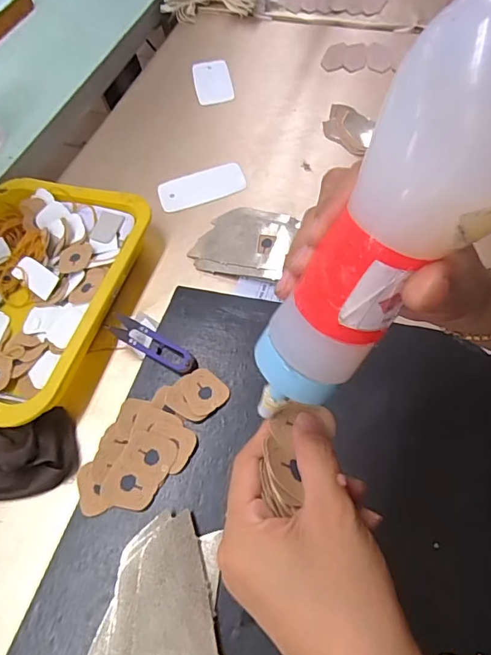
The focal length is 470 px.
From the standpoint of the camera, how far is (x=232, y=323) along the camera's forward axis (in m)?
0.434

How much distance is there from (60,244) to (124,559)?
31.6 cm

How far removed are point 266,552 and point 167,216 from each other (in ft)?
1.343

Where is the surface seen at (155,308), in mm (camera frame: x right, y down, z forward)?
(-89, -21, 476)

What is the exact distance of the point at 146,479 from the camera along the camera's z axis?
1.230 feet

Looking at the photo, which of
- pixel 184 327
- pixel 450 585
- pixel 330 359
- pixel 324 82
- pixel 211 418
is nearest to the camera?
pixel 330 359

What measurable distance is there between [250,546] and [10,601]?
0.262 metres

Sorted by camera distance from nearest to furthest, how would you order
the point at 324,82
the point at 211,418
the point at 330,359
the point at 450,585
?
the point at 330,359
the point at 450,585
the point at 211,418
the point at 324,82

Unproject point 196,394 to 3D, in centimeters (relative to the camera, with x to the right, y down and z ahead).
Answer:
(-3.9, 5.4, 40.1)

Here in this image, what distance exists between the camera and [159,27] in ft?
2.403

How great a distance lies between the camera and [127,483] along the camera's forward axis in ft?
1.230

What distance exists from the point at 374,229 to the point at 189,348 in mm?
287

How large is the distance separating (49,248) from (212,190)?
0.619ft

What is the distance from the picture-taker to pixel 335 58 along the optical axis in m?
0.637

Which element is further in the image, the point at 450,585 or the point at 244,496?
the point at 450,585

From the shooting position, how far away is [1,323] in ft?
1.595

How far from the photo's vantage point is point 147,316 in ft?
1.549

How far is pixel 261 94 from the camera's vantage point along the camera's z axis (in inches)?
24.53

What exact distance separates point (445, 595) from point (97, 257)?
419 millimetres

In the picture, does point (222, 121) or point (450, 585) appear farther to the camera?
point (222, 121)

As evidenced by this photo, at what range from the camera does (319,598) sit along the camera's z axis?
7.56 inches

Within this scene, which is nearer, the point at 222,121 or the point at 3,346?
the point at 3,346

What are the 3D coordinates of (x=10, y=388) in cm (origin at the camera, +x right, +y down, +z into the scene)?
(-21.1, 5.2, 44.7)
